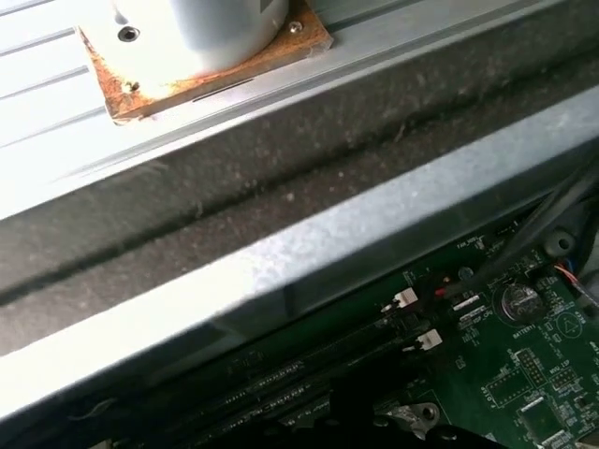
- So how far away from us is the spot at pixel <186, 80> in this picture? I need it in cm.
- Approx. 24.3cm
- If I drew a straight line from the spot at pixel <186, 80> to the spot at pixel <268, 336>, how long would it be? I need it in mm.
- Approx. 174mm
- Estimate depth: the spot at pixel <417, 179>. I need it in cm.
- Approx. 4.1cm
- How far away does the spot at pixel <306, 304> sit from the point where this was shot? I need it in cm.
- Approx. 16.5cm
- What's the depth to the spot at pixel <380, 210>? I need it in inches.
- Approx. 1.6in
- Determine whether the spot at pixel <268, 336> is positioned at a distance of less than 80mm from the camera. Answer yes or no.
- No
